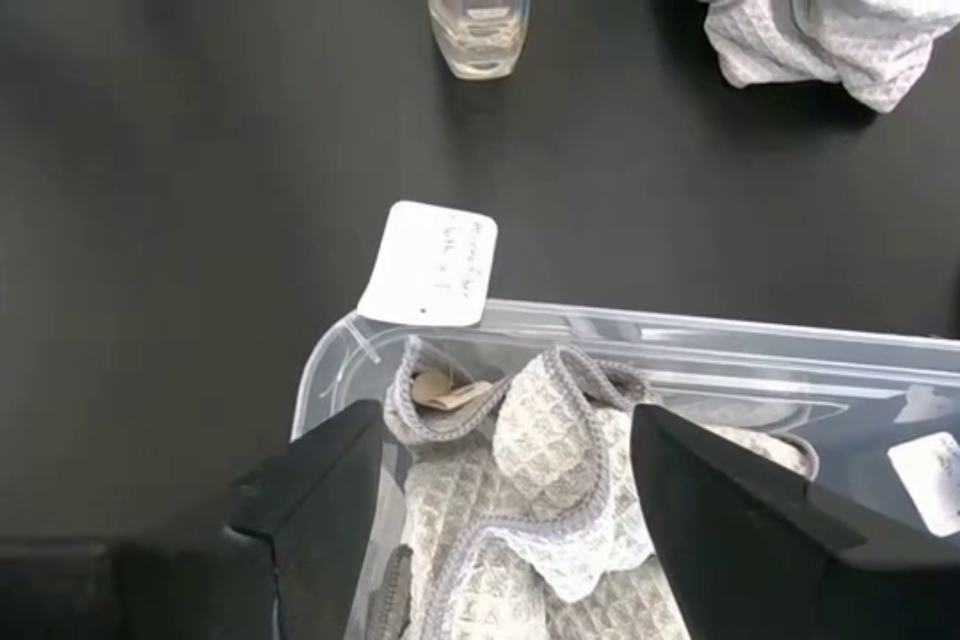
Hey, is the hand aimed at the grey-white towel near column 528, row 472 to within about 2 cm? -> No
fingertips to the grey-white towel near column 528, row 472, forward component along the gripper's axis only? -> ~2.9 cm
